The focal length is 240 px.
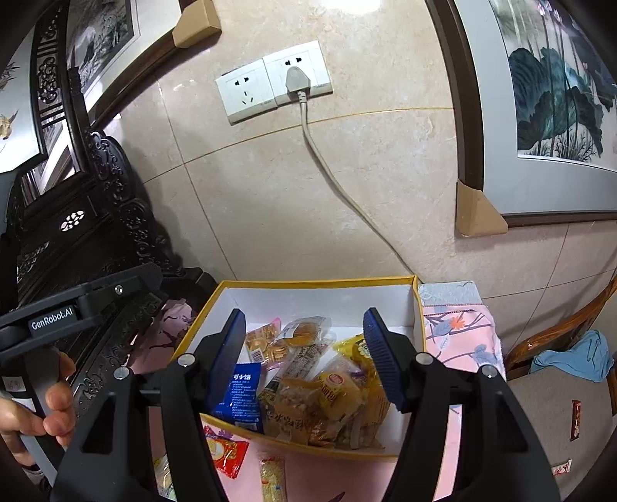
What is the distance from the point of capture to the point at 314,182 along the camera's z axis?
36.9 cm

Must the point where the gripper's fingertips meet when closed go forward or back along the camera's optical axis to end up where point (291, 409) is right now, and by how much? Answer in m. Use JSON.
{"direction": "forward", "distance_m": 0.114}

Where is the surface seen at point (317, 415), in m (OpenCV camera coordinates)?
(0.015, 0.203, 0.246)

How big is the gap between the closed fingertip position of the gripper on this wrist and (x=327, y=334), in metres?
0.28

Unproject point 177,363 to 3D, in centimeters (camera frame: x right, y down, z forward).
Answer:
(-4.7, 4.0, 7.1)

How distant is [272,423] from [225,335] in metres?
0.24

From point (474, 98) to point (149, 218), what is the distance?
1.866 ft

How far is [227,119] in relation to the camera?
1.081ft

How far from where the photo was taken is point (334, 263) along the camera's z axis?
0.46 metres

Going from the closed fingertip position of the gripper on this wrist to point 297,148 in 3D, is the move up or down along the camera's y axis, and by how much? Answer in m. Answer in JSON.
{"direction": "up", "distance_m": 0.198}

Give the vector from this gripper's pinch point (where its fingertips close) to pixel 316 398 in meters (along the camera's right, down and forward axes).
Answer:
(0.011, 0.143, 0.125)

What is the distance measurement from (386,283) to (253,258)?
0.950 ft

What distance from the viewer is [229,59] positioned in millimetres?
266

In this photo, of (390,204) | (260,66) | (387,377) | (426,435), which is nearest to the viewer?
(426,435)

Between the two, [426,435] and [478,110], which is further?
[478,110]

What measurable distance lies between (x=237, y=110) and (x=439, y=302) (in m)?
0.48

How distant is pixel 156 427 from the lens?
27.6 cm

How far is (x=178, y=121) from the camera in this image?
34.2 centimetres

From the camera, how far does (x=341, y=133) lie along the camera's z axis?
0.31 meters

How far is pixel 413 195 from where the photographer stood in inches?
13.55

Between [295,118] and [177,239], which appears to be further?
[177,239]

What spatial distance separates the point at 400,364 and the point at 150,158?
54.5 centimetres

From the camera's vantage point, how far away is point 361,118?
0.964 ft

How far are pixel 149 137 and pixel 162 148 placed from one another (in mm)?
47

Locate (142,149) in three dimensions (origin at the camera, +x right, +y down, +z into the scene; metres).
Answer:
(-0.354, -0.224, 0.388)

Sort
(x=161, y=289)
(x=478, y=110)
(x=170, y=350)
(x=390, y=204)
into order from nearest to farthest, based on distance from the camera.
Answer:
(x=478, y=110) → (x=390, y=204) → (x=170, y=350) → (x=161, y=289)
